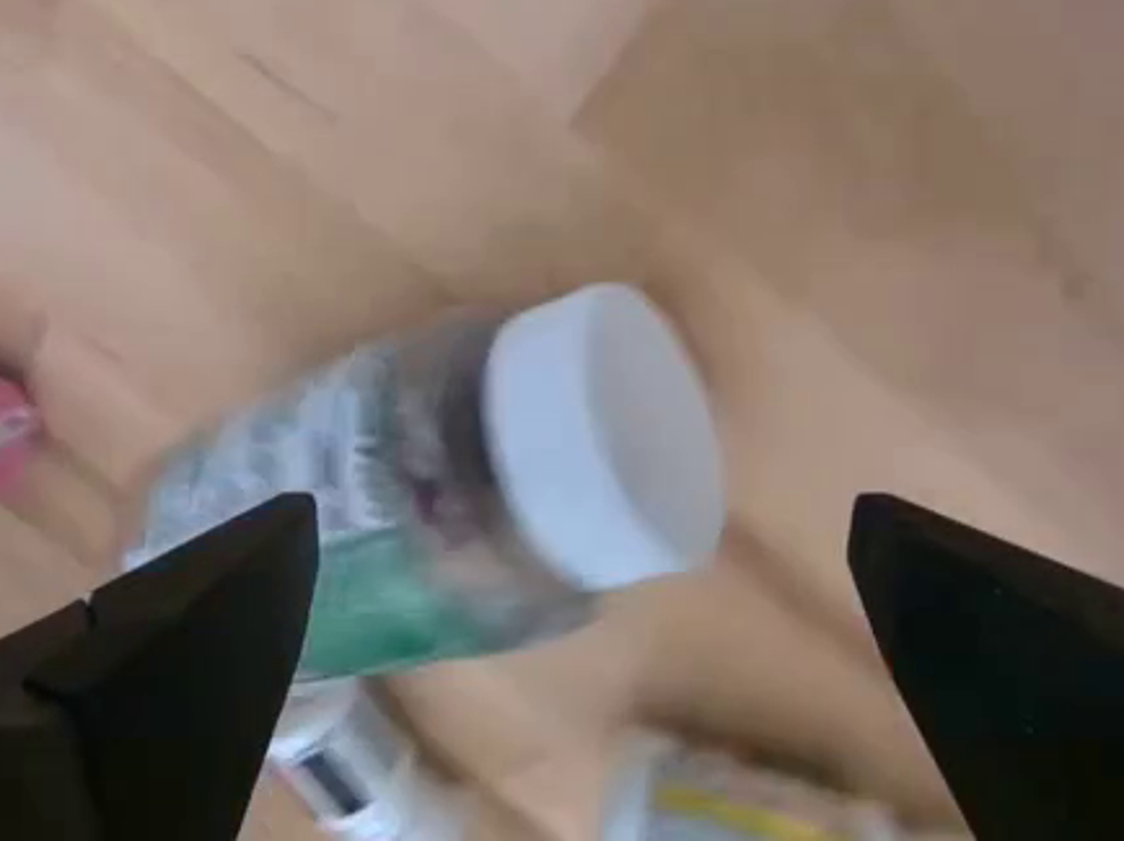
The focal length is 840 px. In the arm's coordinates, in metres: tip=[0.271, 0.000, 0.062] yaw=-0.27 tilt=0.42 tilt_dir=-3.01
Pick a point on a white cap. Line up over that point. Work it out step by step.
White cap: at (599, 410)
Spot straight below the gripper: (635, 443)
Offset right in the picture ≈ -0.006 m
Offset up in the picture ≈ 0.006 m
Picture right, in the arm's axes = (cos(yaw), sin(yaw)) = (cos(-0.27), sin(-0.27)) = (0.964, -0.267)
Picture up, in the arm's axes = (-sin(yaw), cos(yaw)) = (0.267, 0.964)
Move = offset right × picture right + offset up × picture up = -0.006 × (0.964, -0.267) + 0.006 × (0.267, 0.964) = (-0.004, 0.007) m
New position = tip + move = (0.271, 0.000) + (-0.004, 0.007) = (0.267, 0.007) m
Length of the move = √((-0.004)² + 0.007²) = 0.008 m
Lined up to begin with (within 0.02 m)? 0.008 < 0.02, so yes
